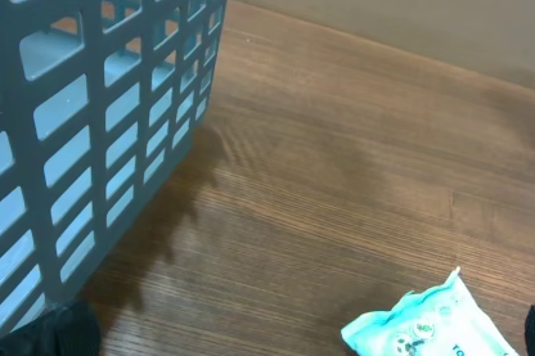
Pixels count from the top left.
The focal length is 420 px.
Query: Could you work out how far sideways the hand has to go to line up with the packet at [432, 347]? Answer in inches. Reply in plain English.
Result: Measured left/right from the fingertips, the packet at [432, 347] sits 2.5in to the right.
Query: The packet at [432, 347]: how far in front of the fingers, along the direction the hand points? Answer in inches. Reply in plain English.
Result: In the pointing direction, the distance still to close between the jaws and the packet at [432, 347] is 3.4in.
Query: To get the packet at [432, 347] straight ahead of the gripper, up or down in its camera view? Reply in plain English.
Result: In the camera picture, the jaws need to travel toward the packet at [432, 347] by going down.
